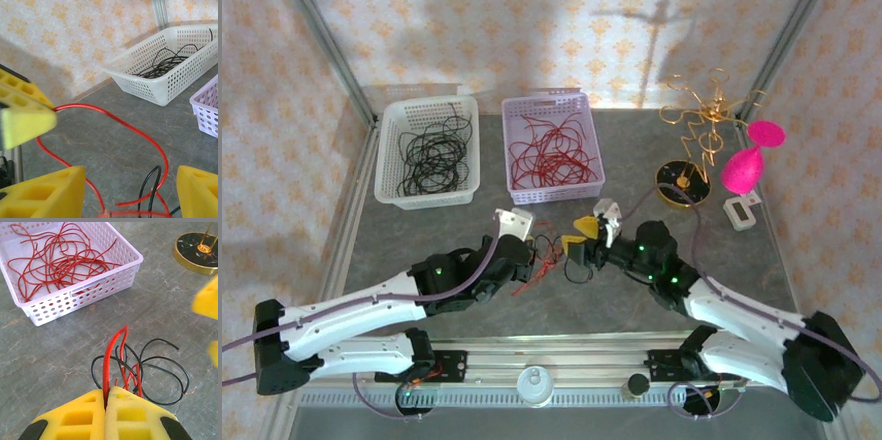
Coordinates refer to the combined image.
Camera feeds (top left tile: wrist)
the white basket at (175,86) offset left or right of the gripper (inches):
right 4
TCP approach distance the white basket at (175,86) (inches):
14
